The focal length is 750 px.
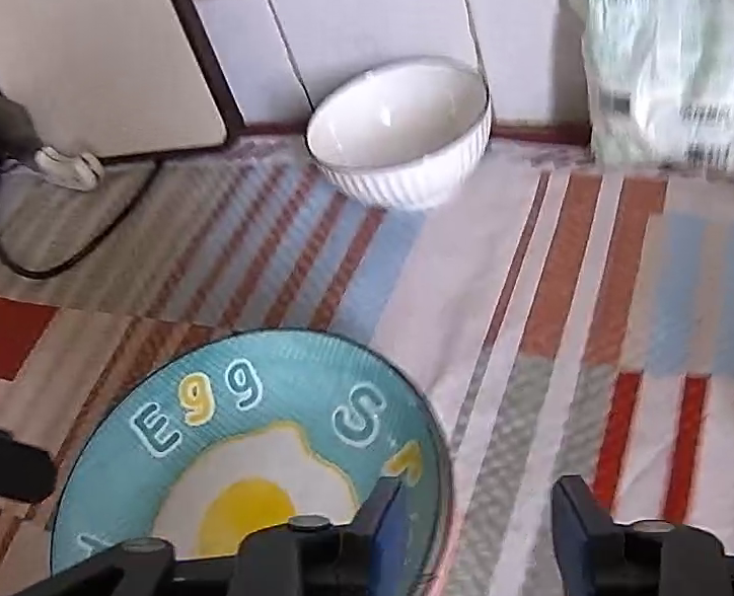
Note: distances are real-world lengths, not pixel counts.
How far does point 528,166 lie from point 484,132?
0.057 m

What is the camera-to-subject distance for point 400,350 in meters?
0.409

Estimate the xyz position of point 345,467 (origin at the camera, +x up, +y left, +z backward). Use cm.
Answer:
(-7.8, 1.1, -34.2)

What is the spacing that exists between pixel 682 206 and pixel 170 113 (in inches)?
15.58

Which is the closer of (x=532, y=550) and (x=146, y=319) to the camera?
(x=532, y=550)

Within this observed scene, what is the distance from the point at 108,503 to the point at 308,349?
5.06 inches

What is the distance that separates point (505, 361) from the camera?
0.383 m

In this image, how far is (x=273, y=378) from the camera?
37.9 centimetres

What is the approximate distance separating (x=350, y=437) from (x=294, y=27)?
324 mm

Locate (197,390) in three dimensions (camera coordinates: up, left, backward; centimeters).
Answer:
(-4.7, 8.9, -38.5)

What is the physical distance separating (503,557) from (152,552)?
25.3 centimetres

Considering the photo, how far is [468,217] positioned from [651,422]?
0.184 metres

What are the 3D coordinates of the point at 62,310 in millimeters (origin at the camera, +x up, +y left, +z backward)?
(-7, 232, -540)

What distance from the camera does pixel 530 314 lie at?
398 mm

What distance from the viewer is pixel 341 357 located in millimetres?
363

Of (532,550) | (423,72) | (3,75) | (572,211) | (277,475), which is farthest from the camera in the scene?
(3,75)

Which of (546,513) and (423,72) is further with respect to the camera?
(423,72)

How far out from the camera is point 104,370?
48.0cm

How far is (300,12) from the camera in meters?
0.519

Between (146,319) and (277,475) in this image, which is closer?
(277,475)

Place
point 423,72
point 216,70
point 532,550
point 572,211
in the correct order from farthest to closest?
point 216,70
point 423,72
point 572,211
point 532,550

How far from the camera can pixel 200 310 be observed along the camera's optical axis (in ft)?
1.590

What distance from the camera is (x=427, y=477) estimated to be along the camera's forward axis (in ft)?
0.993
